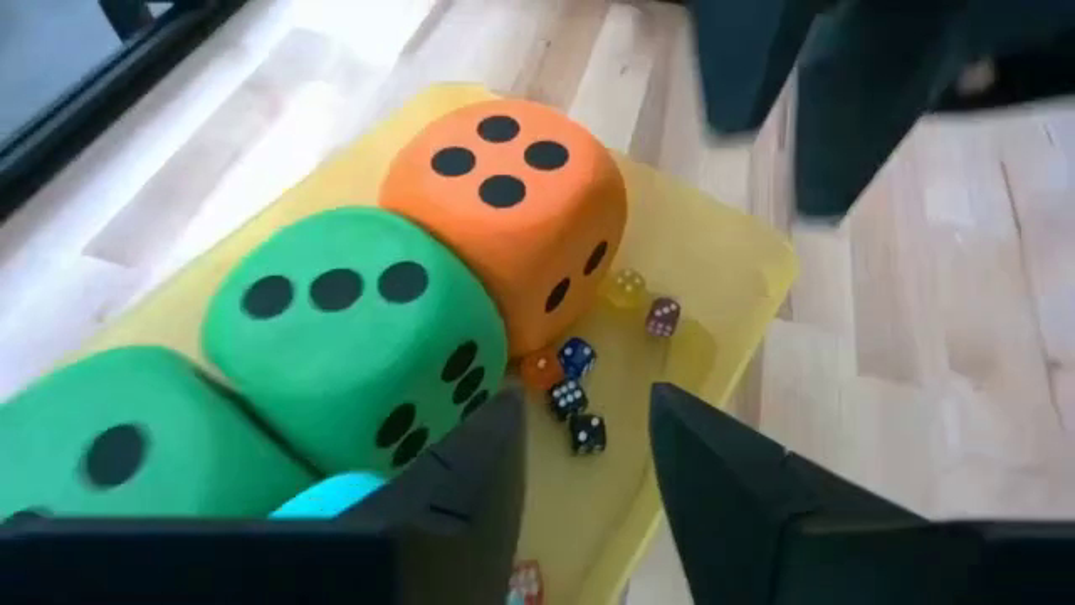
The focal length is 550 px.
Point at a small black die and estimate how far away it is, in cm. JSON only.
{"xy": [588, 422], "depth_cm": 22.5}
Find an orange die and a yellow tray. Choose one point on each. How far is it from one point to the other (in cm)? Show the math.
Orange die: pixel (506, 178), depth ≈ 20.1 cm
Yellow tray: pixel (714, 261), depth ≈ 25.8 cm
Offset across the image ≈ 9.8 cm
Depth offset = 25.8 − 20.1 = 5.7 cm
Total distance = √(offset across the image² + depth offset²) = √(9.8² + 5.7²) = 11.3 cm
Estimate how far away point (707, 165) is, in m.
0.325
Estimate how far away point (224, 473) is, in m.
0.138
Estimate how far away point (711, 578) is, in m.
0.079
